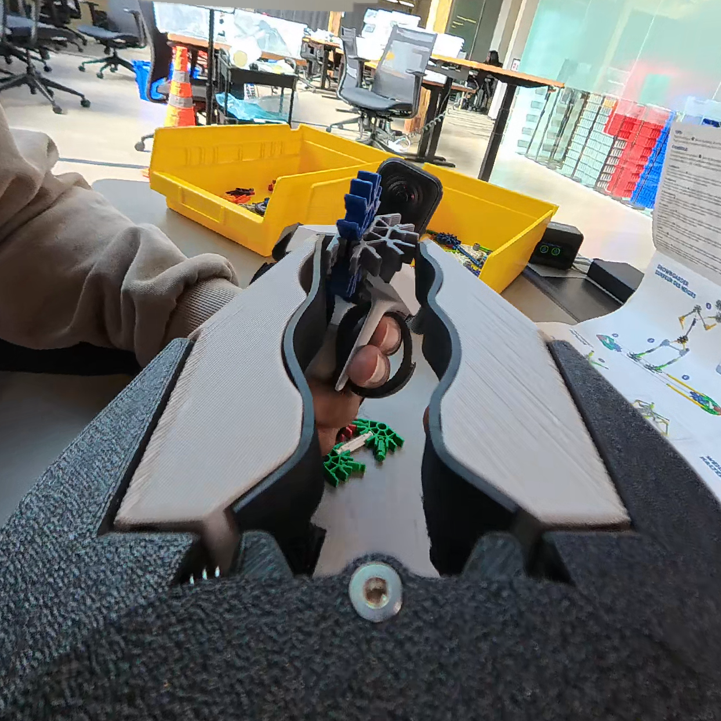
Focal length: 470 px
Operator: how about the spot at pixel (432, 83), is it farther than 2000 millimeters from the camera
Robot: yes
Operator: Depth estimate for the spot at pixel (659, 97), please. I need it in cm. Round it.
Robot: 393
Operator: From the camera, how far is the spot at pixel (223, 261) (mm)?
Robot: 335
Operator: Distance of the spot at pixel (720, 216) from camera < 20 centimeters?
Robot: no
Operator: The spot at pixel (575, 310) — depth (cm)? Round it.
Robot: 59
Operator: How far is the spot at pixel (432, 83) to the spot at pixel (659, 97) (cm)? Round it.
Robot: 215
